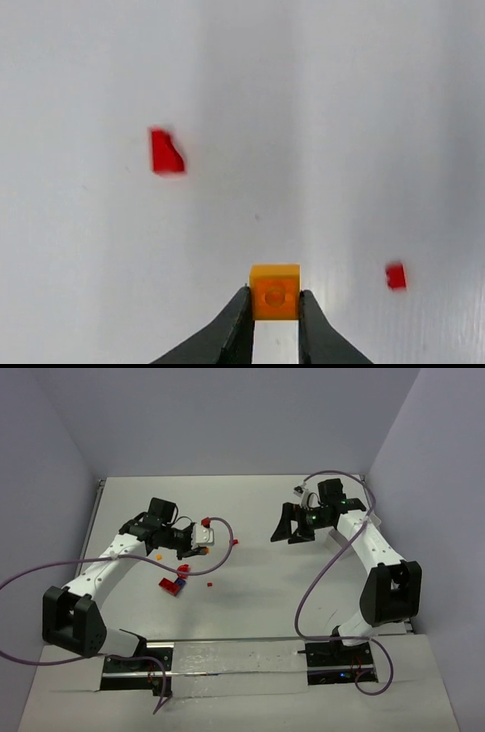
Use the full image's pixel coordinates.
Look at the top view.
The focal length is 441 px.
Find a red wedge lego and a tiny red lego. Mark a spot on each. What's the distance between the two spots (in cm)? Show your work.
Red wedge lego: pixel (166, 150), depth ≈ 31.7 cm
Tiny red lego: pixel (395, 275), depth ≈ 28.9 cm
Difference across the image ≈ 18.0 cm
Depth difference = 31.7 - 28.9 = 2.8 cm
Total distance = √(difference across the image² + depth difference²) = √(18.0² + 2.8²) = 18.2 cm
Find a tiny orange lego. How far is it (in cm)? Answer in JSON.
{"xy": [275, 291], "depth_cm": 14.0}
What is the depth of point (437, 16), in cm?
28.7
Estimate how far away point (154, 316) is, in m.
0.325
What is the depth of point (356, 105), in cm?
29.7
